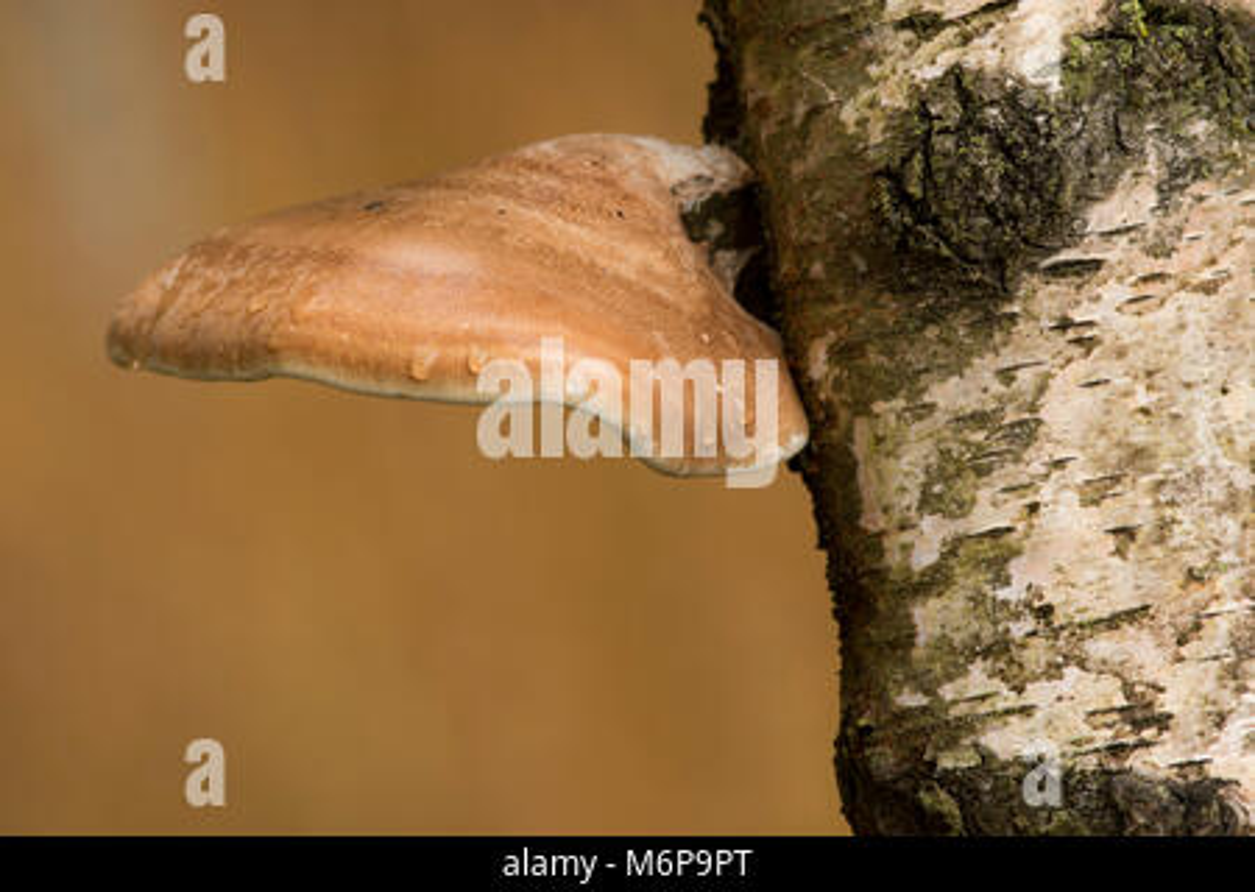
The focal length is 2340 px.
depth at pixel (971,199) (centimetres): 45.7
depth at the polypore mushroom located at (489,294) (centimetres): 45.2
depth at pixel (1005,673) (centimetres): 45.9
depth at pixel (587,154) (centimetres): 50.9
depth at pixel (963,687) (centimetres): 46.3
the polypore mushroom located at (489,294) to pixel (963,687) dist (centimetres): 12.2
